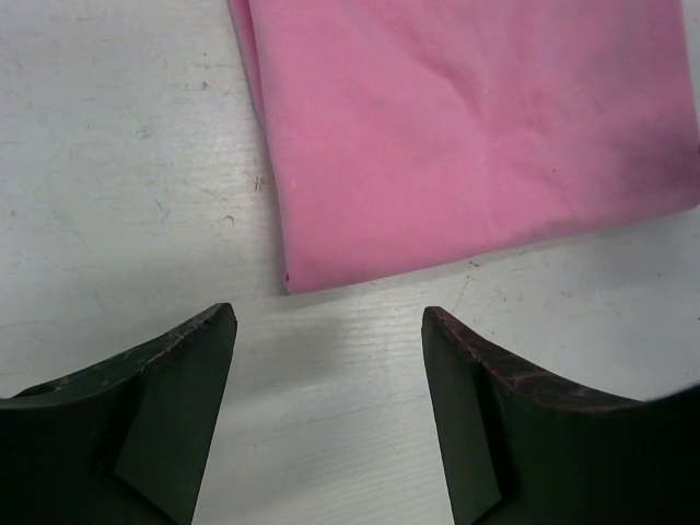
If I'm looking through this camera, how far away is point (261, 336) (cm)? Round it. Digits only. -> 19
Depth reading at point (267, 419) (cm)? Round it. Digits only. -> 19
Tell me how far into the scene point (468, 305) sits, measured from the camera. Give it in cm. Round it. Digits only. -> 21
